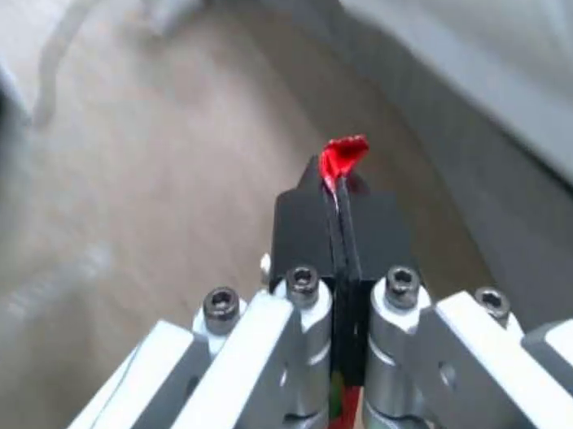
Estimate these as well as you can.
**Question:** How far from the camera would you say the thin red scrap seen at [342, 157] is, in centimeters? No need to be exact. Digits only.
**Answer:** 13

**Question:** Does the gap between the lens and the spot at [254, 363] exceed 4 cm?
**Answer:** Yes.

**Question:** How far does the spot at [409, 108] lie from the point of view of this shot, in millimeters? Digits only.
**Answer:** 588

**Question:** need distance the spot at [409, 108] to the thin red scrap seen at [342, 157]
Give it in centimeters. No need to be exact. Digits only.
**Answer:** 49

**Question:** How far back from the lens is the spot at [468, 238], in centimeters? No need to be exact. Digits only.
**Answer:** 54

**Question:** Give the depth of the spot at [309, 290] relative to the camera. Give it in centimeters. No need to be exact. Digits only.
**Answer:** 9

